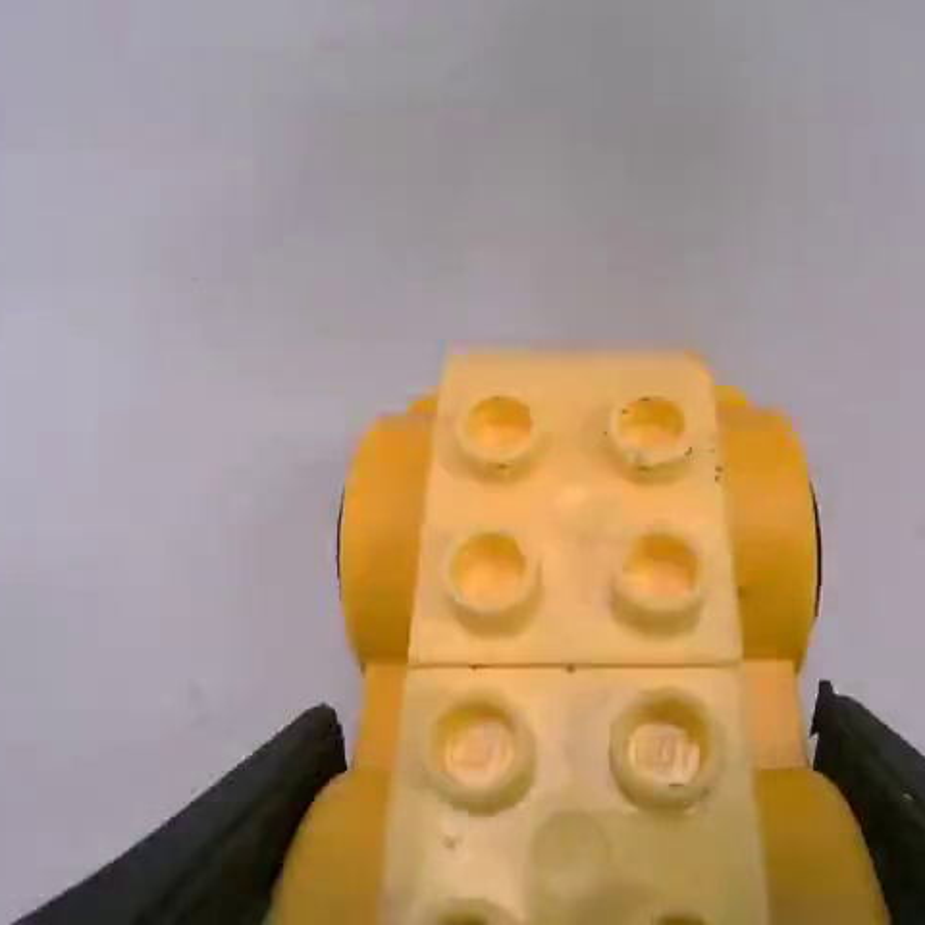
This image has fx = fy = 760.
Starting from the current fingertip position, how should the arm move in the gripper frame to reach the curved yellow brick at (382, 502), in cm? Round it. -> Left 2 cm, up 3 cm, forward 1 cm
